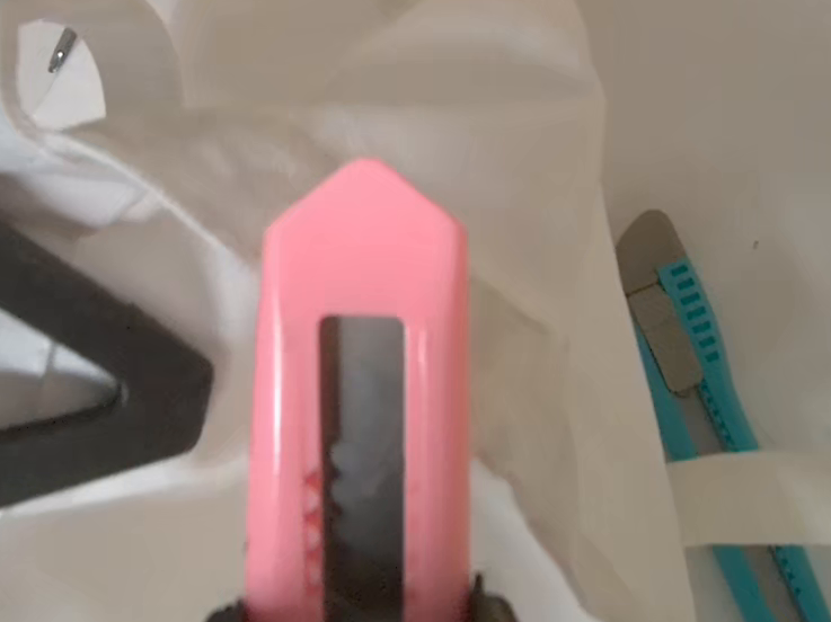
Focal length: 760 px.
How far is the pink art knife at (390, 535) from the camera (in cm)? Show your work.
Physical size ≈ 2.5 cm
Edge pixels: (248, 535), (468, 536)
Apparent size = sqrt((468 - 248)^2 + (536 - 535)^2) = 220 px
Depth = focal length * physical size / apparent size = 760 * 2.5 / 220 = 8.6 cm
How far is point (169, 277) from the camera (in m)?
0.13
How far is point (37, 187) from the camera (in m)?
0.12
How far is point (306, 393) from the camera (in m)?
0.09
